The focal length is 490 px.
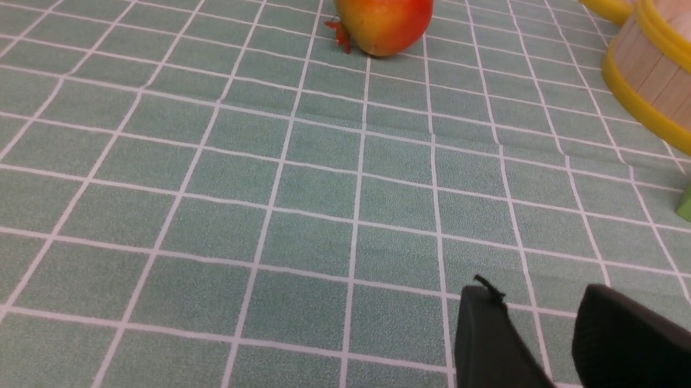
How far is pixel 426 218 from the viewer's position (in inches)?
11.20

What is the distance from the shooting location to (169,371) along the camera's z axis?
19.6 centimetres

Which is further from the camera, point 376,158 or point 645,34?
point 645,34

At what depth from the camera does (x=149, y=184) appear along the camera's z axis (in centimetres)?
26.2

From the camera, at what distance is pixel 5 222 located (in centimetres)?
22.9

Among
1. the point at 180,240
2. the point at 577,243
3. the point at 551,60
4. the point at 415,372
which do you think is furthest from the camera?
the point at 551,60

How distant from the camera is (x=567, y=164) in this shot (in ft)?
1.143

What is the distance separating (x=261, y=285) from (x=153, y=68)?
18.9 cm

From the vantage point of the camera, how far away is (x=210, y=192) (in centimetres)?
26.6

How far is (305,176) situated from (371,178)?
40 mm

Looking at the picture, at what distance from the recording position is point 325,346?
0.217m

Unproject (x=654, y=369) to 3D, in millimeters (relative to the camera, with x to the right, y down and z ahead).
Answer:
(56, 31, 90)

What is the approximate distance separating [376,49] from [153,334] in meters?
0.267

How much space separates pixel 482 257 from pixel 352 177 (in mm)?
89

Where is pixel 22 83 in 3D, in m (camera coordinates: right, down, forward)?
(-0.198, -0.071, 0.298)

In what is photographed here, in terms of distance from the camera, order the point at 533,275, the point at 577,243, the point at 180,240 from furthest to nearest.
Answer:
1. the point at 577,243
2. the point at 533,275
3. the point at 180,240

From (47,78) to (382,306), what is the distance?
25.1 centimetres

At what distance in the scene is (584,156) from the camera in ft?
1.178

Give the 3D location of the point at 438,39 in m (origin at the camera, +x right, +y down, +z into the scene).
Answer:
(0.082, -0.146, 0.443)

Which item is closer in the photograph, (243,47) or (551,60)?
(243,47)

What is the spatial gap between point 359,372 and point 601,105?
13.04 inches

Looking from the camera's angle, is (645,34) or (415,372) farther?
(645,34)

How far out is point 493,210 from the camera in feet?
0.984
